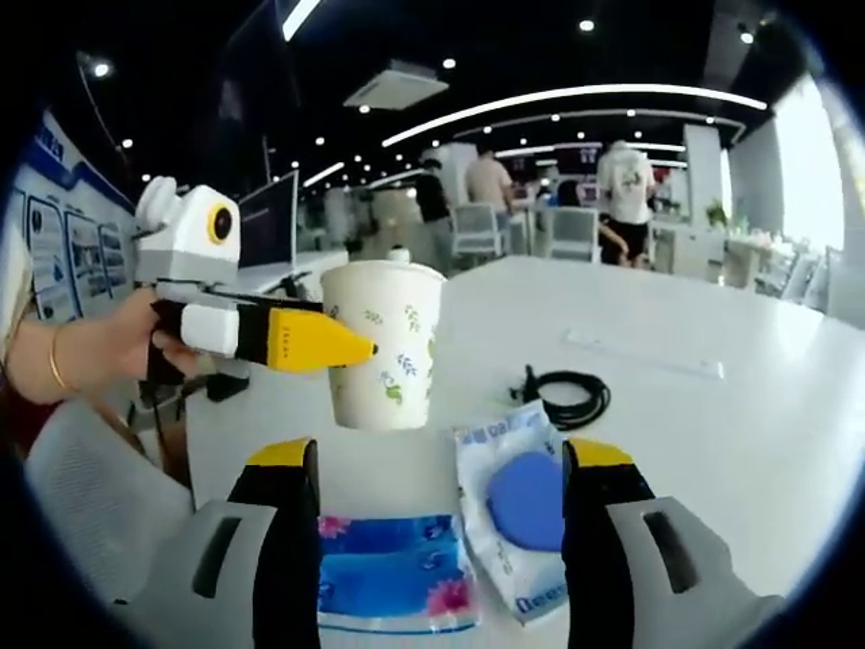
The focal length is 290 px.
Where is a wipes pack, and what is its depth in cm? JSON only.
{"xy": [508, 459], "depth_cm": 24.4}
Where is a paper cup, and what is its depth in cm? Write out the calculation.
Location: (385, 300)
Endpoints: (383, 261), (383, 430)
Apparent size = 430 − 261 = 169 px
Physical size ≈ 8.2 cm
Depth = focal length × physical size / apparent size = 290 × 8.2 / 169 = 14.1 cm
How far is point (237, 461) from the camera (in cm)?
25.7
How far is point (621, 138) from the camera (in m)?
3.679
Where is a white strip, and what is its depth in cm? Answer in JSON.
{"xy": [419, 129], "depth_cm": 416.0}
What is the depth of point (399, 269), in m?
0.133
